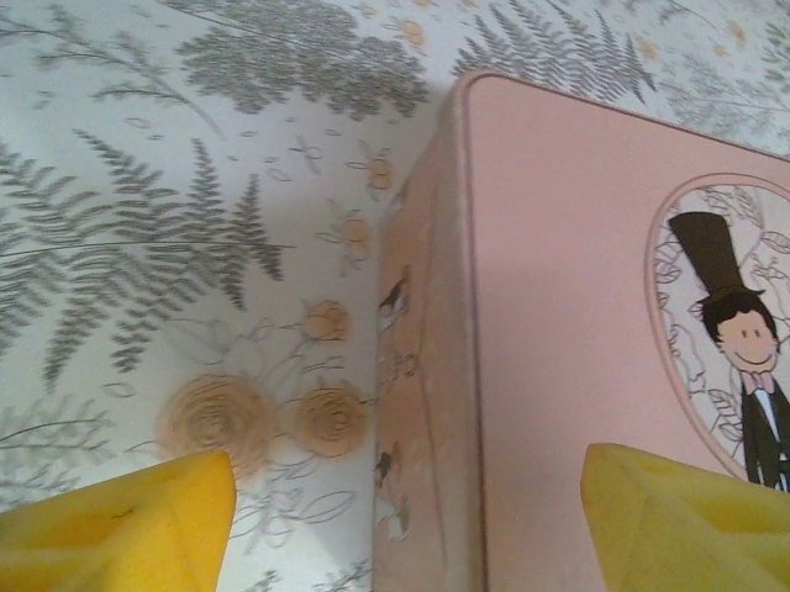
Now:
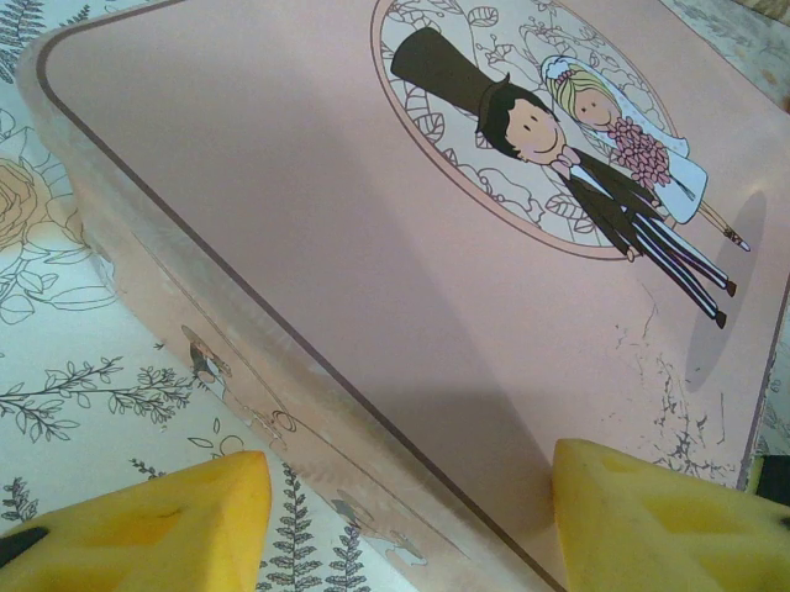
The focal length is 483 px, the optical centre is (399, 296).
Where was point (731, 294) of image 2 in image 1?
out of view
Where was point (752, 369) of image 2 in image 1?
out of view
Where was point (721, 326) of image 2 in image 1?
out of view
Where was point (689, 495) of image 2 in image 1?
on the gripper
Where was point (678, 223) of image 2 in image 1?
out of view
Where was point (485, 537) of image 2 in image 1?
moved
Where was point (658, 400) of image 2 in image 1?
out of view
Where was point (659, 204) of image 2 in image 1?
out of view
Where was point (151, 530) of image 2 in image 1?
on the gripper
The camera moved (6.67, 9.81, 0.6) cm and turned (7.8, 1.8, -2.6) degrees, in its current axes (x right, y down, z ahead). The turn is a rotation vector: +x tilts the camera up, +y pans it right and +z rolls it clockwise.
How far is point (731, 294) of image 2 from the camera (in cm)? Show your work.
Match in image 1: out of view, so can't triangulate
Depth by eye: about 14.1 cm
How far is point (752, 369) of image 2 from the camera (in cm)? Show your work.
Match in image 1: out of view, so can't triangulate
Depth by eye: about 13.0 cm
